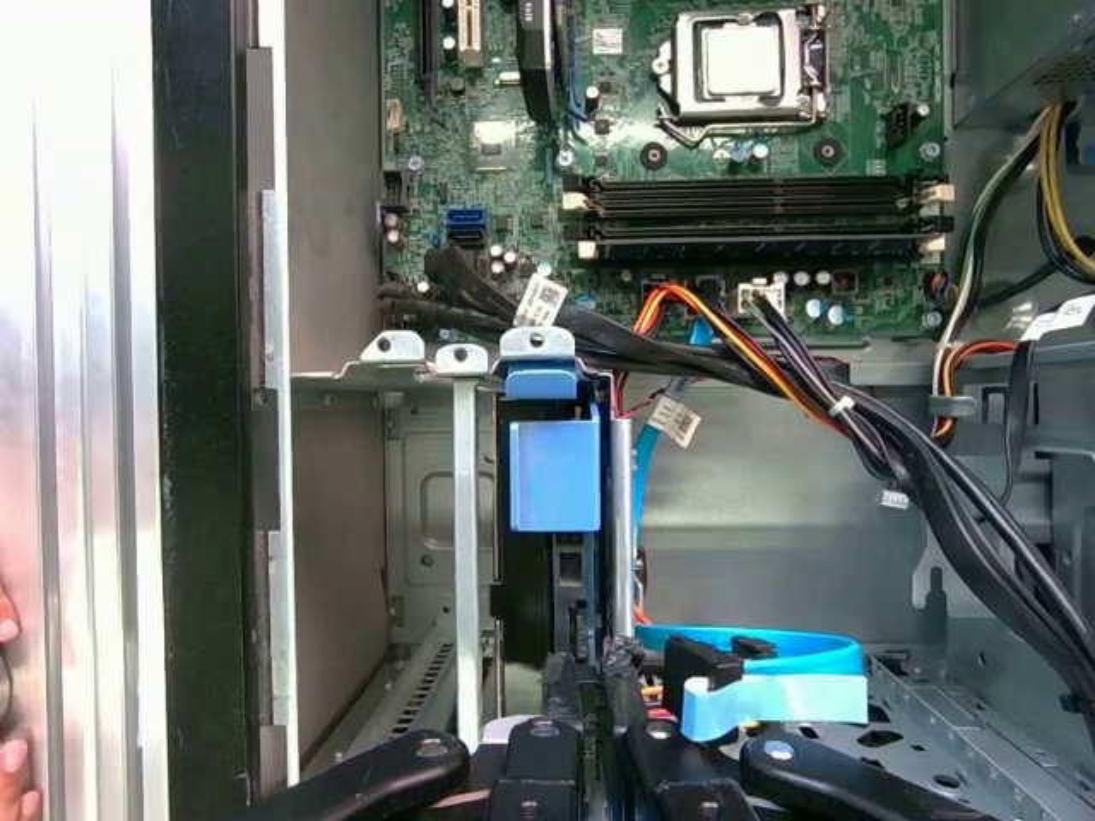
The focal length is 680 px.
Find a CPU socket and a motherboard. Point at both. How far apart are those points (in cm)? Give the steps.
CPU socket: pixel (736, 69), depth ≈ 28.8 cm
Motherboard: pixel (728, 149), depth ≈ 29.2 cm
Offset across the image ≈ 3.4 cm
Depth offset = 29.2 - 28.8 = 0.4 cm
Straight-line distance = √(offset across the image² + depth offset²) = √(3.4² + 0.4²) = 3.4 cm
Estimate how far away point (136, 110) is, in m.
0.32
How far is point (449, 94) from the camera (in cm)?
29.8
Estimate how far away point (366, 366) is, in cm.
16.6
